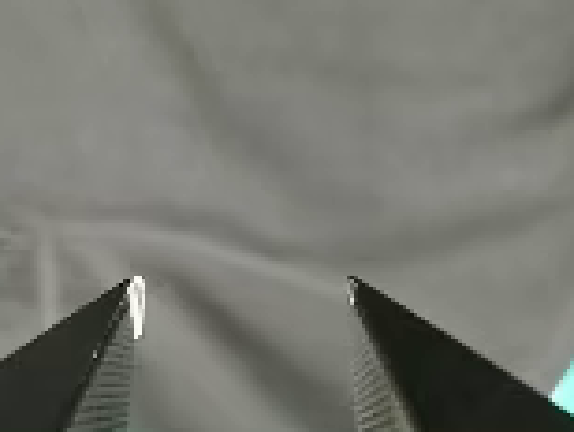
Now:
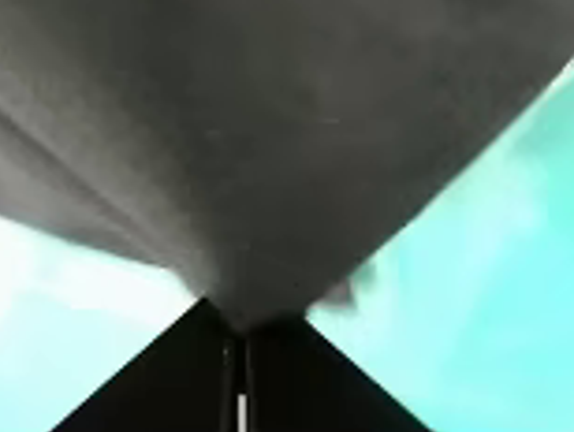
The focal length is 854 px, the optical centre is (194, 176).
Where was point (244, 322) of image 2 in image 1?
on the gripper
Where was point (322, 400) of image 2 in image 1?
on the gripper
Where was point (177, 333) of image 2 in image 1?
on the gripper
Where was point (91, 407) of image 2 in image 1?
on the gripper
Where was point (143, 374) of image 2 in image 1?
on the gripper
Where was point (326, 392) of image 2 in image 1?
on the gripper
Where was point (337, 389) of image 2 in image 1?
on the gripper
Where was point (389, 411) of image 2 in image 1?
on the gripper
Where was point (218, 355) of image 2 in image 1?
on the gripper
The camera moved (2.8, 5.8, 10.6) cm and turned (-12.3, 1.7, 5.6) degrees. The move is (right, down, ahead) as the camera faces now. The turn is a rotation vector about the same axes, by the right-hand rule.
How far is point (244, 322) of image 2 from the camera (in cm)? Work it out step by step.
Same point in image 1: it moves with the camera, so can't triangulate
Depth by eye ≈ 14.6 cm
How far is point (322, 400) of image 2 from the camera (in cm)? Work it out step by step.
Same point in image 1: it moves with the camera, so can't triangulate
Depth by eye ≈ 11.4 cm
